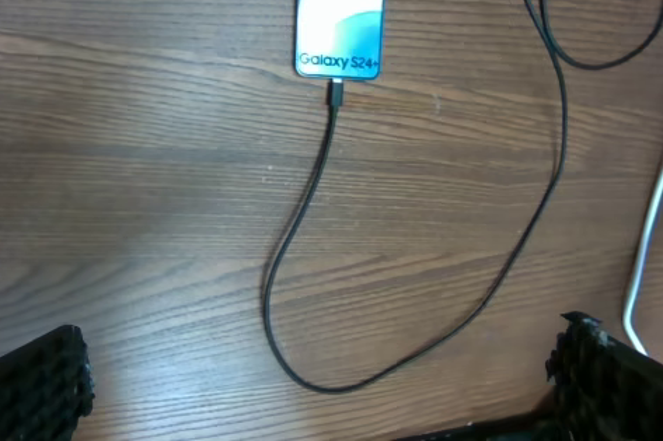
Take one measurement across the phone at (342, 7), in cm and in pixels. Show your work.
True size ≈ 7.4 cm
Endpoints: (297, 5), (383, 9)
Size in the image = √((383 - 297)² + (9 - 5)²) = 86 px
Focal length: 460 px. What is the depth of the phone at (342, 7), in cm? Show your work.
Distance from the camera = focal length · true size / size in the image = 460 · 7.4 / 86 = 39.6 cm
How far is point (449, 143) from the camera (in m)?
0.44
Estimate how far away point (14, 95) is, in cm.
31.0
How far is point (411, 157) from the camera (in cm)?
42.6
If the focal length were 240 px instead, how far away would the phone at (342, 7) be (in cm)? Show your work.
Distance from the camera = focal length · true size / size in the image = 240 · 7.4 / 86 = 20.7 cm
